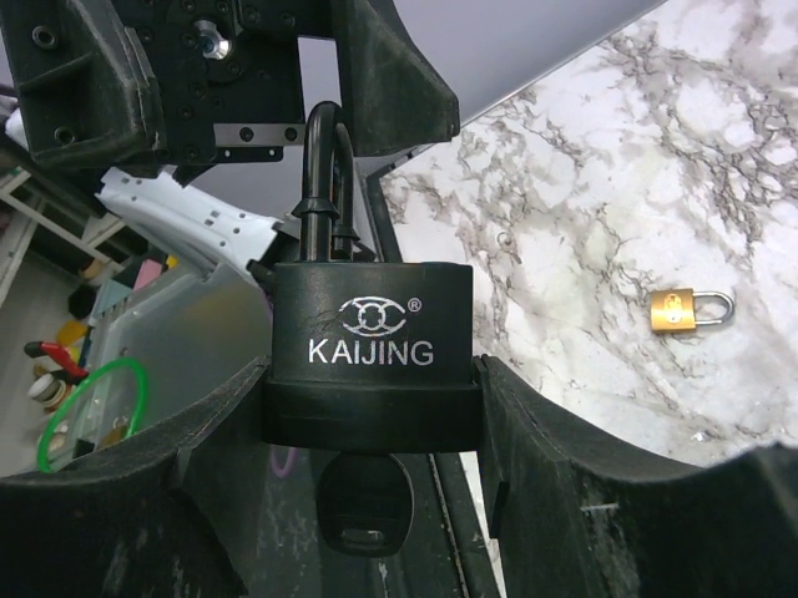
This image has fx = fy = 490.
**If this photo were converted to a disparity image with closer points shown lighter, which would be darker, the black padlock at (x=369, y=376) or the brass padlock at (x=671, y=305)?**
the brass padlock

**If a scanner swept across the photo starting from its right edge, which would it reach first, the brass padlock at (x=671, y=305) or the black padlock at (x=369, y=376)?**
the brass padlock

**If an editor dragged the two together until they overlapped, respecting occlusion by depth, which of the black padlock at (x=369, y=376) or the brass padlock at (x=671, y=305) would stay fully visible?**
the black padlock

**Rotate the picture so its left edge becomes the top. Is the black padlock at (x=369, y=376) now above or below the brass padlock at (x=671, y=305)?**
above

